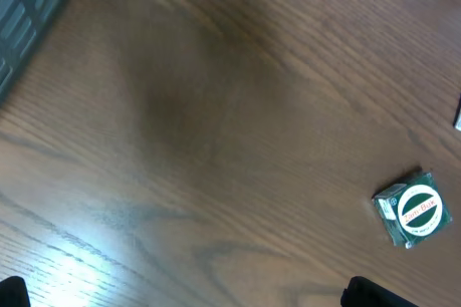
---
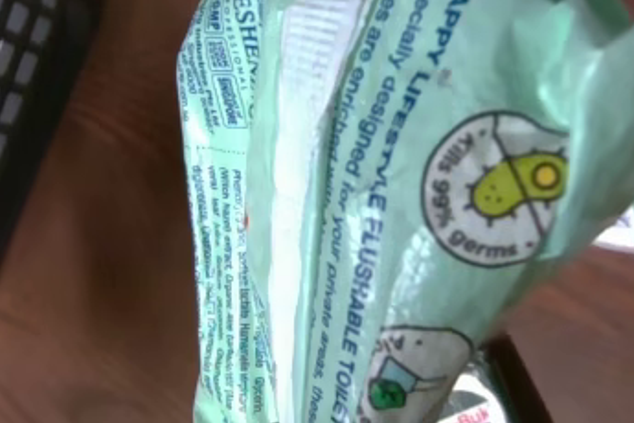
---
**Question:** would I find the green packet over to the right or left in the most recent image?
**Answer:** right

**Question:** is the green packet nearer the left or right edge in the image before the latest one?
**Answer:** right

